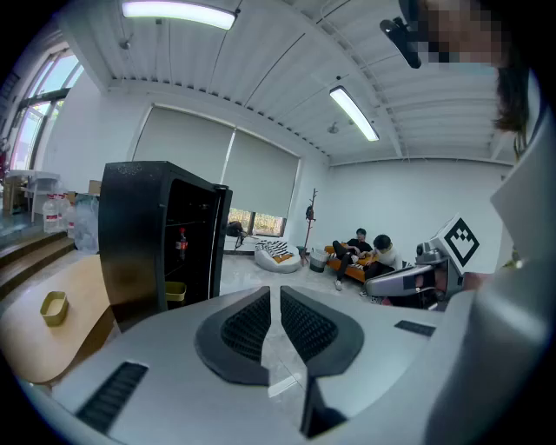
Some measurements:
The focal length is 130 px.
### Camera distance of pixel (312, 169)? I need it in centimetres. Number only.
330.4

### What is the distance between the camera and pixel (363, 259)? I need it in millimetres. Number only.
2205

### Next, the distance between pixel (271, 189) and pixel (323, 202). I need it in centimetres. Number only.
163.2

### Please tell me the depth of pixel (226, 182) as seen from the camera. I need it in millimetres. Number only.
2384

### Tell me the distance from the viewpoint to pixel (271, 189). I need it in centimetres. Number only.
295.7

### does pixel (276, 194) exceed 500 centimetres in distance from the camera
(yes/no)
no

